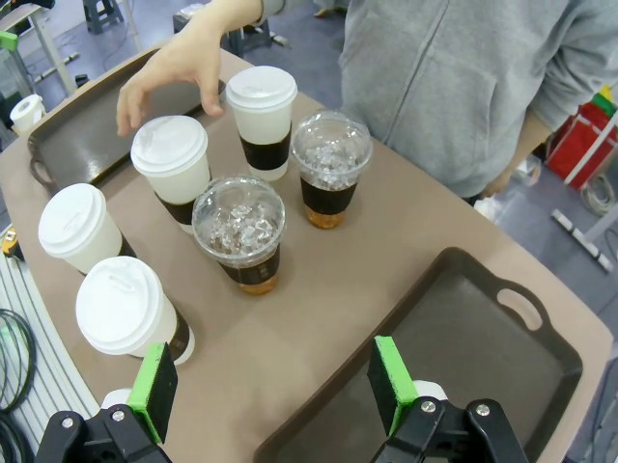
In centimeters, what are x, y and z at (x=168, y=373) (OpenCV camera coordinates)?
(-5.1, 4.9, 11.4)

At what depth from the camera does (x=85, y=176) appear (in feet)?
1.764

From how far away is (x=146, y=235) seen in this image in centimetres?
48.7

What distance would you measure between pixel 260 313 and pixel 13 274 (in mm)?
638

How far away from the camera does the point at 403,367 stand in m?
0.108

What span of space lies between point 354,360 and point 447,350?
0.420ft

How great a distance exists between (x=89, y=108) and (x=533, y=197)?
2023mm

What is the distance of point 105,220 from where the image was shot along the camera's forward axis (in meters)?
0.332

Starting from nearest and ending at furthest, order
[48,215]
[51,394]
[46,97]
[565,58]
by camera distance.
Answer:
[48,215]
[565,58]
[51,394]
[46,97]

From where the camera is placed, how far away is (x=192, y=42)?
0.324m

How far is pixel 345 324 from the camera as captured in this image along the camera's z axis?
0.433 meters

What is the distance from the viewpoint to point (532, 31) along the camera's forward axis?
1.067 ft

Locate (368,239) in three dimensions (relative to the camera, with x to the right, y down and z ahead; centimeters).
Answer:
(8.4, -0.1, 49.2)

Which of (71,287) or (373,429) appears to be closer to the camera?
(373,429)

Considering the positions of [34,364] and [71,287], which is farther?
[34,364]

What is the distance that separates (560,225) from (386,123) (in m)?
1.611

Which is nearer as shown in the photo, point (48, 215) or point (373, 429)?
point (48, 215)

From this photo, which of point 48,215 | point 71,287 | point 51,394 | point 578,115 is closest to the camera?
point 48,215

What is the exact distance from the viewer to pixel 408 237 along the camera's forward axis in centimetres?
49.4

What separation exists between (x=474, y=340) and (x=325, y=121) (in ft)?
1.104

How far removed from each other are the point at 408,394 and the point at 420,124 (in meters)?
0.518

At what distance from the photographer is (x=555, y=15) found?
293 millimetres

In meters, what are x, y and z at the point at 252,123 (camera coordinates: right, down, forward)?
(-0.072, -0.148, 0.424)
